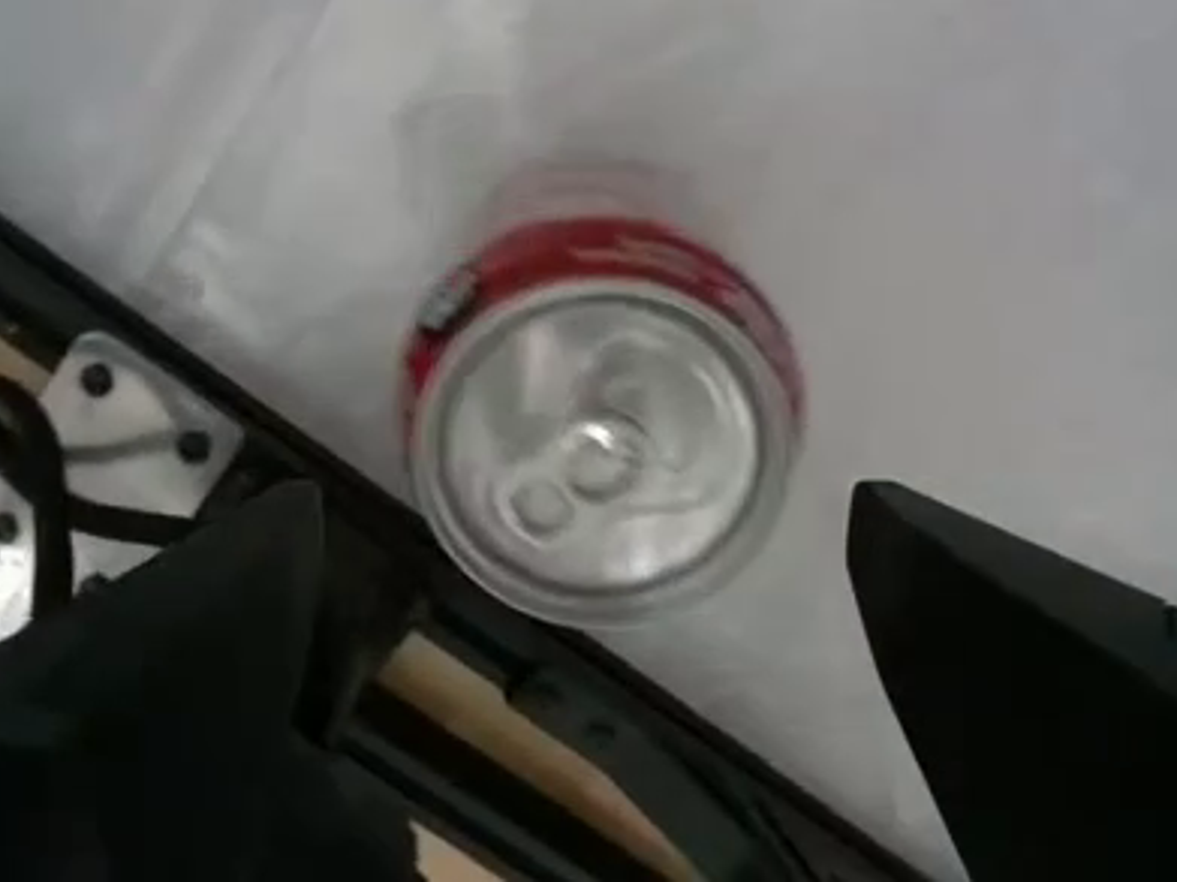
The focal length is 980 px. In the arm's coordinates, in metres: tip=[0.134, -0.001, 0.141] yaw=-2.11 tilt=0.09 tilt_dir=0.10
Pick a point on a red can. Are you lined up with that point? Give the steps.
Red can: at (603, 419)
Where the gripper would land: (566, 328)
Gap right in the picture ≈ 0.008 m
Gap up in the picture ≈ -0.020 m
Picture right, in the arm's axes = (cos(yaw), sin(yaw)) = (cos(-2.11), sin(-2.11)) = (-0.513, -0.858)
Picture up, in the arm's axes = (-sin(yaw), cos(yaw)) = (0.858, -0.513)
Move = gap right * picture right + gap up * picture up = 0.008 * (-0.513, -0.858) + (-0.020) * (0.858, -0.513) = (-0.021, 0.003) m
Goal = tip + move = (0.134, -0.001) + (-0.021, 0.003) = (0.113, 0.002) m
Distance to move = sqrt((-0.021)^2 + 0.003^2) = 0.021 m
Lined up (within 0.02 m)? 0.021 >= 0.02, so no
